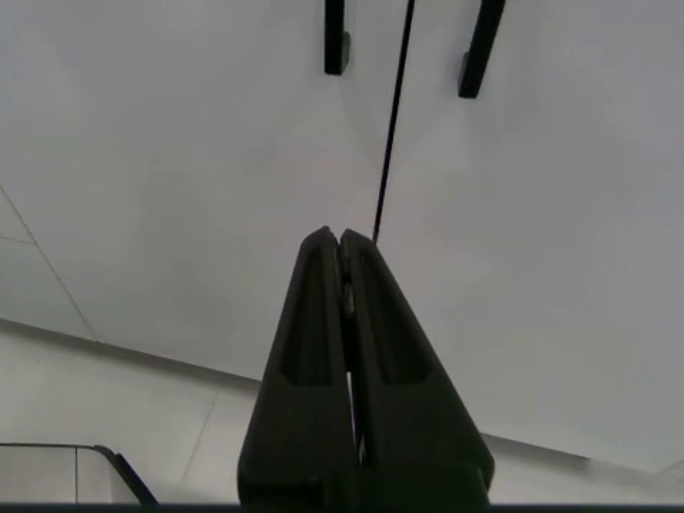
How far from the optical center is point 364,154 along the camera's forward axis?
0.30 meters

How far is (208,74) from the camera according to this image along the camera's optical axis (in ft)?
0.89

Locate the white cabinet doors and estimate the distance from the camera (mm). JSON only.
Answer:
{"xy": [208, 170], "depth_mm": 333}

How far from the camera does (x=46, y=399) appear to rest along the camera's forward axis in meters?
0.69

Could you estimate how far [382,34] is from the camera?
0.777 feet

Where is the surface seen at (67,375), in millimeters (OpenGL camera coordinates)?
(-451, -196, -718)

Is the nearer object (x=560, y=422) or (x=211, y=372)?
(x=560, y=422)

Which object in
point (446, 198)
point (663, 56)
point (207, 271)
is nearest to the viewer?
point (663, 56)

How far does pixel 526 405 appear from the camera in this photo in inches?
20.18

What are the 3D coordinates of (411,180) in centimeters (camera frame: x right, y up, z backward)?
(4.4, 4.9, -30.0)

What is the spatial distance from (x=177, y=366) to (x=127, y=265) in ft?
1.08

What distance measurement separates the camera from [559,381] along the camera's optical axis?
1.506 ft

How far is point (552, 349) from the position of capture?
418 mm

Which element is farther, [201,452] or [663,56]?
[201,452]

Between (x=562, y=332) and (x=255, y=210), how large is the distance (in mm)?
273

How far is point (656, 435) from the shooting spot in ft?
1.65

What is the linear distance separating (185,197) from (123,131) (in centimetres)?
6.8

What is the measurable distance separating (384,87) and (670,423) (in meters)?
0.45
